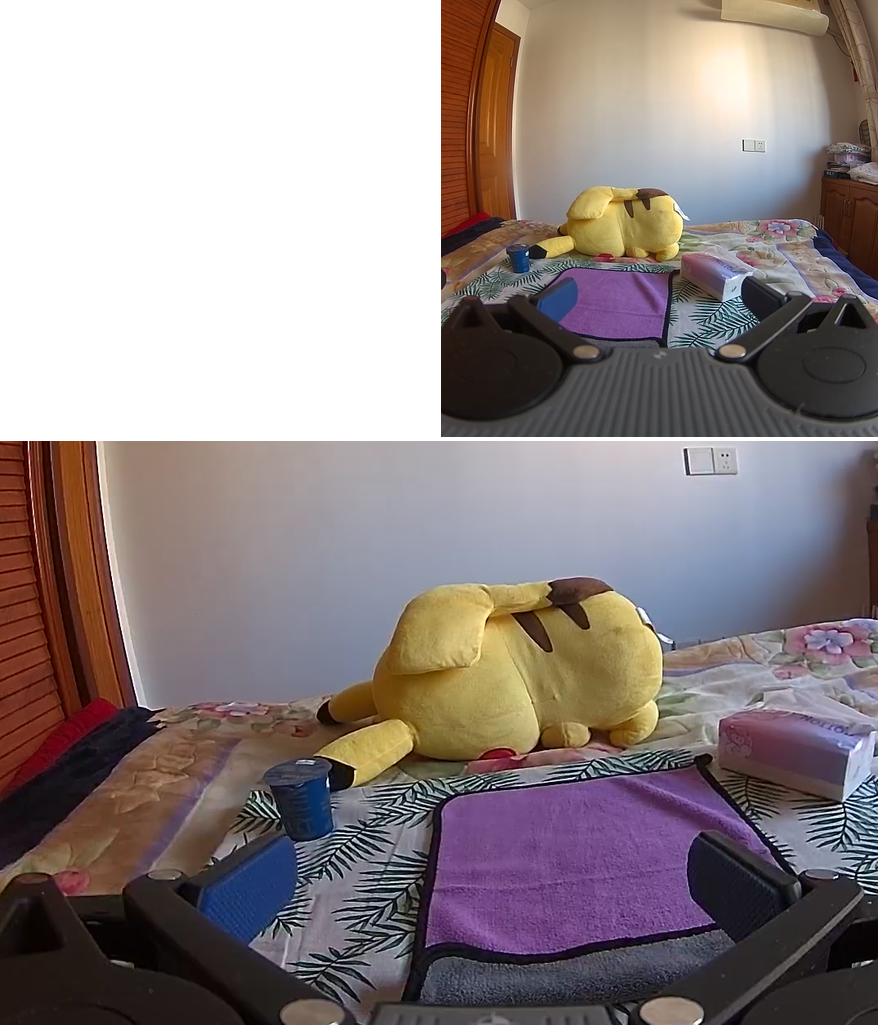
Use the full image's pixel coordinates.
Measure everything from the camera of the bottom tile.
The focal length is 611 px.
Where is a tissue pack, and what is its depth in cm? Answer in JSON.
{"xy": [798, 752], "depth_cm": 54.5}
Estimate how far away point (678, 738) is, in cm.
78.1
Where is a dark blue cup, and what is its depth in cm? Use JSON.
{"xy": [303, 804], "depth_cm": 55.4}
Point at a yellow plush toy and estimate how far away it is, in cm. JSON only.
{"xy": [524, 670], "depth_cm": 77.7}
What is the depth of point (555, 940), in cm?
39.1
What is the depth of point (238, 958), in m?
0.07
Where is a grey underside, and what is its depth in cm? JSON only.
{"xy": [557, 975], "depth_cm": 34.2}
